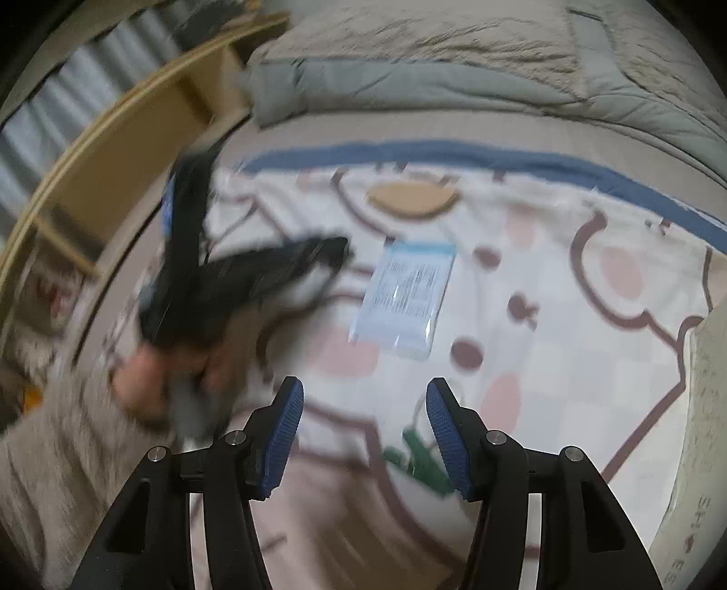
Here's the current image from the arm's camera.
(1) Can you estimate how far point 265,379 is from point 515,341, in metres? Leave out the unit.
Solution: 0.190
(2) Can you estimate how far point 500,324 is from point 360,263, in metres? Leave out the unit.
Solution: 0.126
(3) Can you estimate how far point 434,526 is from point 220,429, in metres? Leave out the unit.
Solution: 0.184
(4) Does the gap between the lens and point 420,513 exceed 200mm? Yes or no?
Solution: No
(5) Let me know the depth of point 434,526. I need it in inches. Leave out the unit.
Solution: 5.0
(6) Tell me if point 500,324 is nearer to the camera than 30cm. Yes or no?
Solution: Yes
